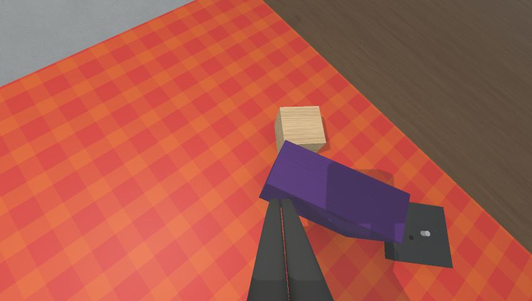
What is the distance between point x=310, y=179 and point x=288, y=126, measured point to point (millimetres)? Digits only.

81

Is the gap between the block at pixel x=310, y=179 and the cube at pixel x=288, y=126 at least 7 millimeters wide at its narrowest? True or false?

true

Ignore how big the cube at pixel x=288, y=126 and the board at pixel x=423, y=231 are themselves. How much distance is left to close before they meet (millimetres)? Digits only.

99

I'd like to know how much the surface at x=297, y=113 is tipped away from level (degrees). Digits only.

0

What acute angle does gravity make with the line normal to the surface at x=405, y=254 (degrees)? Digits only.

0

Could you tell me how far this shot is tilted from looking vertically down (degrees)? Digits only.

20

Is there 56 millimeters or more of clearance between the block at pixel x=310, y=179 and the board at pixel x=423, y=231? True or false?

false

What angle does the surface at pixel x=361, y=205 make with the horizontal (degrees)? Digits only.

0

